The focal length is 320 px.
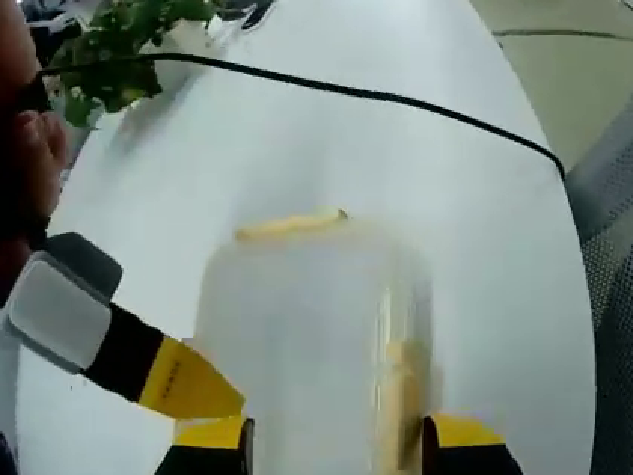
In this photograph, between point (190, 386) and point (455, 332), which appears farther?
point (455, 332)

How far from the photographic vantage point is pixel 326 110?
0.982ft

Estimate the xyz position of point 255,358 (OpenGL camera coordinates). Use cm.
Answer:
(-4.6, -8.6, -21.9)

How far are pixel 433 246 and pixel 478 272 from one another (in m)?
0.034

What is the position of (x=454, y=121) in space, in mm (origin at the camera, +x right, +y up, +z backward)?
(106, 95, -226)

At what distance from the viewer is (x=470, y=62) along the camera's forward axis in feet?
0.814

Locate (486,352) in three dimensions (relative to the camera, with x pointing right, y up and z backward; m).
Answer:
(0.093, -0.062, -0.151)

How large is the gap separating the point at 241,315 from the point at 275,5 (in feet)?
2.194

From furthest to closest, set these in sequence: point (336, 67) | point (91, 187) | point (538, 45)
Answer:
point (538, 45) → point (91, 187) → point (336, 67)

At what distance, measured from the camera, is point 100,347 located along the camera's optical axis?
0.255ft

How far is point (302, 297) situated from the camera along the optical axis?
221 millimetres

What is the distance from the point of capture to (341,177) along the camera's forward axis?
252mm

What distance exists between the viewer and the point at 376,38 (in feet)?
1.079

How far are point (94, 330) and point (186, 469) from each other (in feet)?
0.158

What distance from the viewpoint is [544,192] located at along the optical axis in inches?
6.71

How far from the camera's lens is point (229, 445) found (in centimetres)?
7.6

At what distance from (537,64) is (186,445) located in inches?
69.61

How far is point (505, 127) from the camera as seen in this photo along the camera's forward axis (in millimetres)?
203

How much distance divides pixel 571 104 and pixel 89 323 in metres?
1.568

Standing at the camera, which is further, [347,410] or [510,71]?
[510,71]

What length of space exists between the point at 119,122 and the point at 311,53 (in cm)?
67.0

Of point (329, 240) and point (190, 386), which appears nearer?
point (190, 386)

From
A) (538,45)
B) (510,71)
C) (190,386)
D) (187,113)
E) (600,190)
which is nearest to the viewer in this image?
(190,386)
